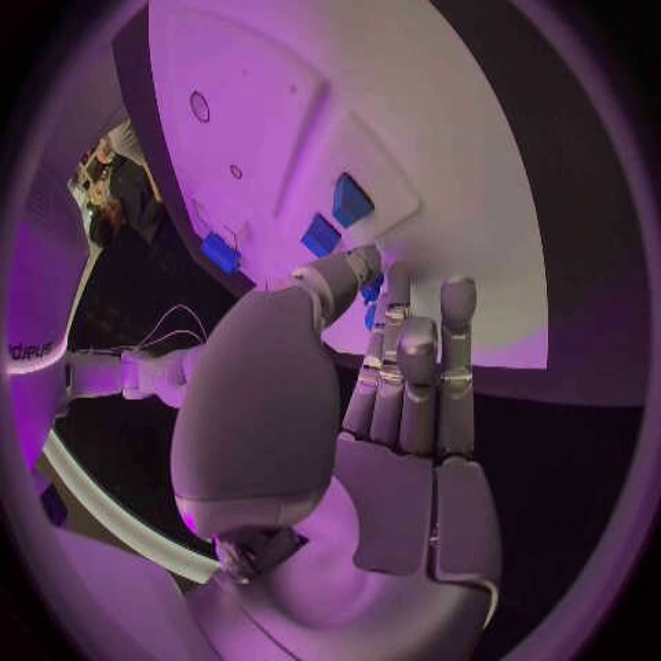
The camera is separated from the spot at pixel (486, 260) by 83 millimeters.
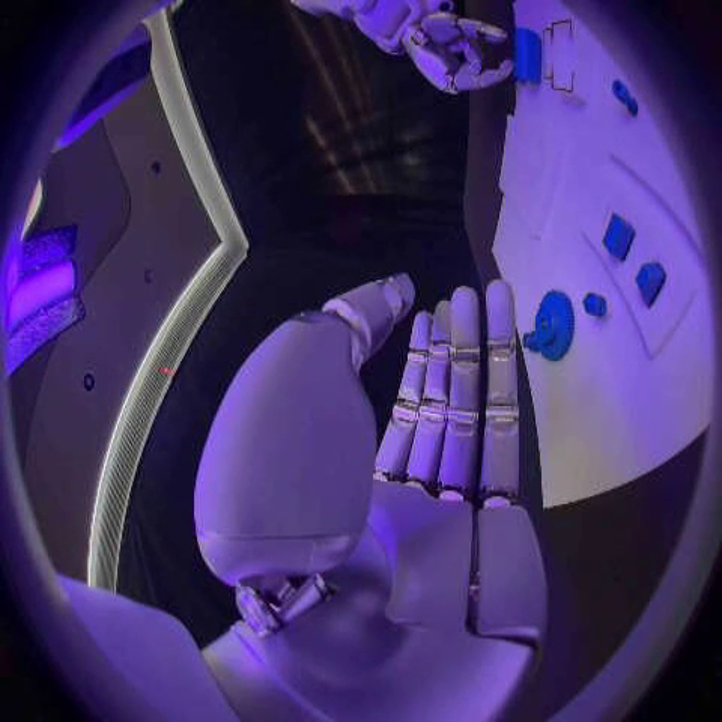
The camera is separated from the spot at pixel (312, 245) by 1109 millimeters.
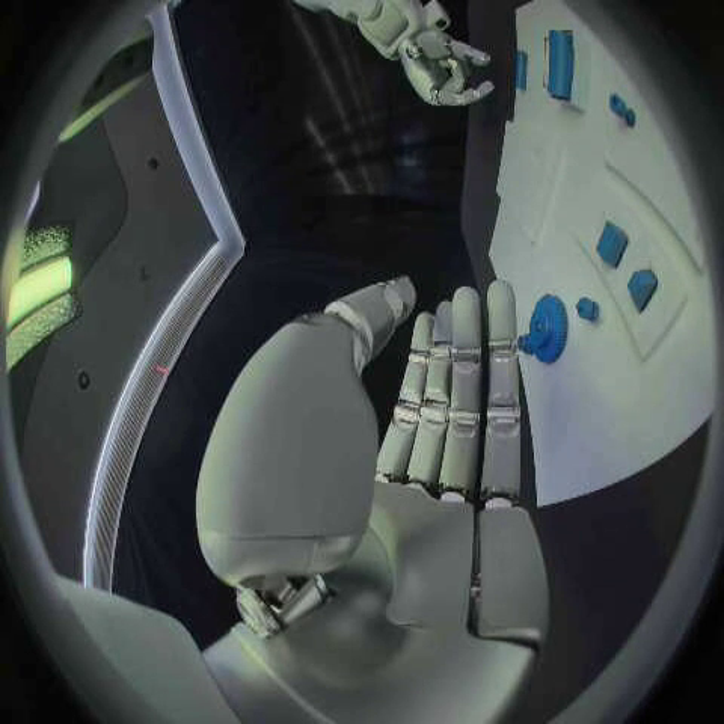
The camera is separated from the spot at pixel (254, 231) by 1388 millimeters.
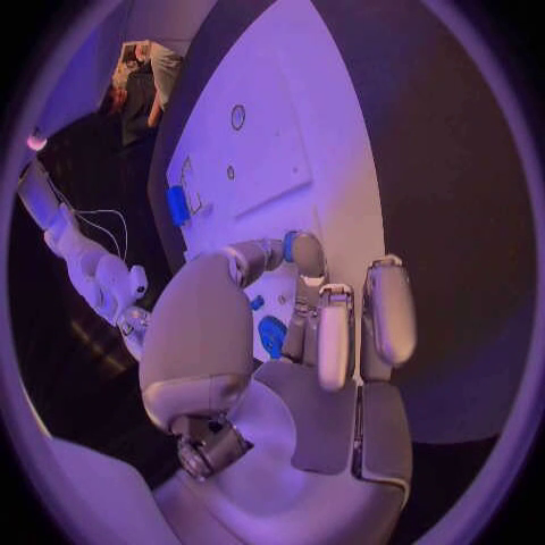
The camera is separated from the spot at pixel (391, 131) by 67 millimeters.
